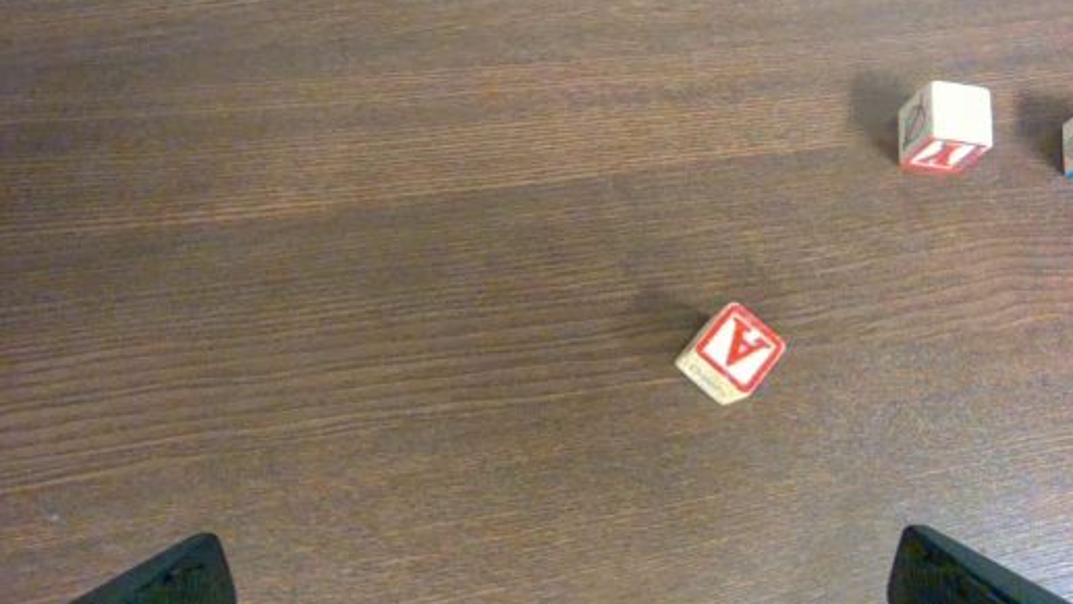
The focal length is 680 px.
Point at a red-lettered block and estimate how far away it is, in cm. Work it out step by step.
Location: (733, 351)
Edges: (702, 389), (760, 321)
Size in pixels = √((760 − 702)² + (389 − 321)²) = 89 px
Actual size ≈ 3.9 cm
Distance from the camera = focal length × actual size / size in pixels = 680 × 3.9 / 89 = 29.8 cm
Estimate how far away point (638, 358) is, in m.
0.308
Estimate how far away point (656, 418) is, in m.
0.302
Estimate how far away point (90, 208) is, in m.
0.301
